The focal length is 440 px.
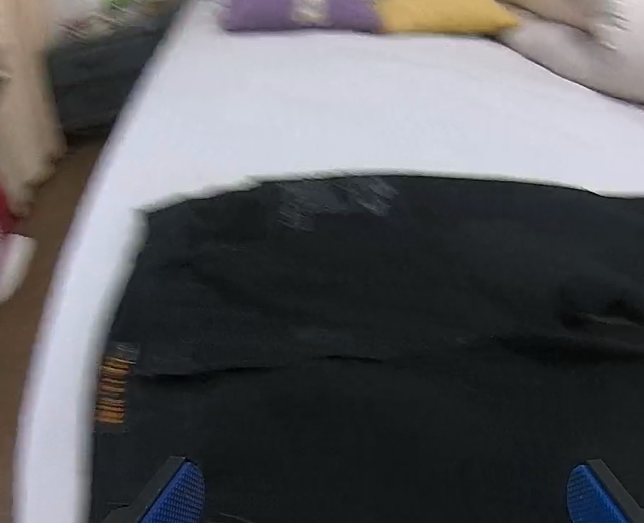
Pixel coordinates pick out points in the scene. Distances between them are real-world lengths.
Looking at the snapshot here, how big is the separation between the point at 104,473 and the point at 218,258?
0.616 feet

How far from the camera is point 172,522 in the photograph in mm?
88

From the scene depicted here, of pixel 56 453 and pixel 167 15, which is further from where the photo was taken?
pixel 167 15

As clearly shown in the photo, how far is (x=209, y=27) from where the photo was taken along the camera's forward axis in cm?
119.3

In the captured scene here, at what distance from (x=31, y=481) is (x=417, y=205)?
0.403 meters

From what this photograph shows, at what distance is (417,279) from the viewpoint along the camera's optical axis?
1.167ft

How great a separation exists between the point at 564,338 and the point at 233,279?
0.854 feet

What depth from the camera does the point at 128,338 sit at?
0.985 feet

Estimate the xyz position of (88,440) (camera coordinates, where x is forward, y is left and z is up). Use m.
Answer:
(0.262, 0.165, -0.112)

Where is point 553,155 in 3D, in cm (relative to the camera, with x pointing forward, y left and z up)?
(63.3, -35.4, 18.2)

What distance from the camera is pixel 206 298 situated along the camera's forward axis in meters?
0.325

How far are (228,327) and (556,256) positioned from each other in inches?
12.34

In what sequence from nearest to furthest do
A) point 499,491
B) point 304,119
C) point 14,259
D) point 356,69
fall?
point 499,491 < point 304,119 < point 356,69 < point 14,259

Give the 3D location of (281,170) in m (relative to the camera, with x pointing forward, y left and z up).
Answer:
(0.524, 0.049, 0.108)

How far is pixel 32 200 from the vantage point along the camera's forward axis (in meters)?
1.493

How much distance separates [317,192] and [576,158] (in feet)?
1.553

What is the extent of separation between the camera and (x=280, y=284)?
1.120ft

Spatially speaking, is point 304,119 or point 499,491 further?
point 304,119

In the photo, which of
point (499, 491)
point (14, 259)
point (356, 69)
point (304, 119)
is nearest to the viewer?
point (499, 491)

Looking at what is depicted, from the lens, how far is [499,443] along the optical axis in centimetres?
24.7

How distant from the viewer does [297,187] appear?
1.420ft

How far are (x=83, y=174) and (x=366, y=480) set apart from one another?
1793 millimetres

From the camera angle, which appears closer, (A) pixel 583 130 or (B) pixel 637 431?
(B) pixel 637 431
